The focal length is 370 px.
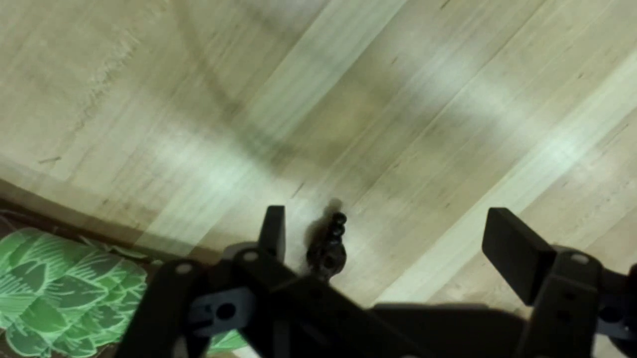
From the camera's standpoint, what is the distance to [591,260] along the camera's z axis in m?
0.11

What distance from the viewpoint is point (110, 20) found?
162 millimetres

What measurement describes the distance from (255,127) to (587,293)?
0.478ft

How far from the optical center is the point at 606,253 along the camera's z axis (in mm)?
224

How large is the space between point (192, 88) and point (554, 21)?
178 mm

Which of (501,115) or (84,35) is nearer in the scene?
(84,35)

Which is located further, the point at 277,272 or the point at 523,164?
the point at 523,164

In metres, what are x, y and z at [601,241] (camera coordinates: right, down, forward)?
(0.171, 0.038, 0.221)

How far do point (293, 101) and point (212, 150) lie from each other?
0.05 meters

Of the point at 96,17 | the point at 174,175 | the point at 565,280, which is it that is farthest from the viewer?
the point at 174,175

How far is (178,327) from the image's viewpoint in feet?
0.27

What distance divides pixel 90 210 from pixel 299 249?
0.11 meters

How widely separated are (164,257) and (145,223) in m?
0.02

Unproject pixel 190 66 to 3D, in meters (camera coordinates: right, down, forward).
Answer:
(-0.060, -0.053, 0.171)

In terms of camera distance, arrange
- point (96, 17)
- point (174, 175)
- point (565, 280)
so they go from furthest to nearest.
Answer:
1. point (174, 175)
2. point (96, 17)
3. point (565, 280)

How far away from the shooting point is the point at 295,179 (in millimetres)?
193

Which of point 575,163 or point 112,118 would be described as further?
point 575,163

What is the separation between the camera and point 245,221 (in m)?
0.20

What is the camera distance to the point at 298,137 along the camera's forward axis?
7.34 inches

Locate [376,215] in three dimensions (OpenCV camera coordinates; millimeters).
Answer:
(32, 20, 203)

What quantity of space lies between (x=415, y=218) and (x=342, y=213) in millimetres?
42

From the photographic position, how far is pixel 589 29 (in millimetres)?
180

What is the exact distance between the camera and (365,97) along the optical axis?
0.599ft
